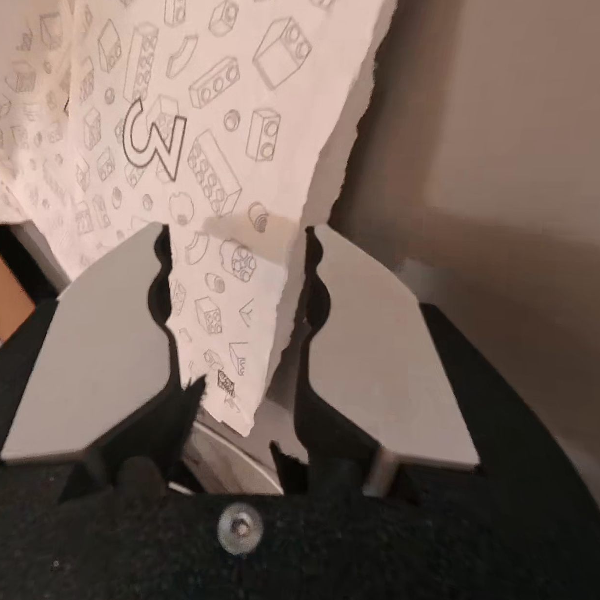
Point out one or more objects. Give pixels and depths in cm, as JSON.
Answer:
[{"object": "white paper bag", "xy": [198, 41], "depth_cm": 12.6}]

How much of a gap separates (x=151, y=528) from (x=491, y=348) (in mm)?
120

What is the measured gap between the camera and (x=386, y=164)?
0.135m

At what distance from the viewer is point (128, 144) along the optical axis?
6.09 inches

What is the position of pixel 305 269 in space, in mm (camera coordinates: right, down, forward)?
(0, -11, 132)

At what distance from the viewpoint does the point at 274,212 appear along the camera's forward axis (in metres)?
0.126

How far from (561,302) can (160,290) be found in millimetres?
113

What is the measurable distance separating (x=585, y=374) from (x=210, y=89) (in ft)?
0.478

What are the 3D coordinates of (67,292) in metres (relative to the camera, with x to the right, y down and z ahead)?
(-0.056, -0.002, 0.086)

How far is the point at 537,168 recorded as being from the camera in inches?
4.64

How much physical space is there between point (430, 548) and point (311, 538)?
1.4 cm

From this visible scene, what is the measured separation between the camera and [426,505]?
63 millimetres

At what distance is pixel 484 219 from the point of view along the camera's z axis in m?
0.128

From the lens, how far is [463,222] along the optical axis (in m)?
0.131

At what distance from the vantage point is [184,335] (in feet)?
0.587
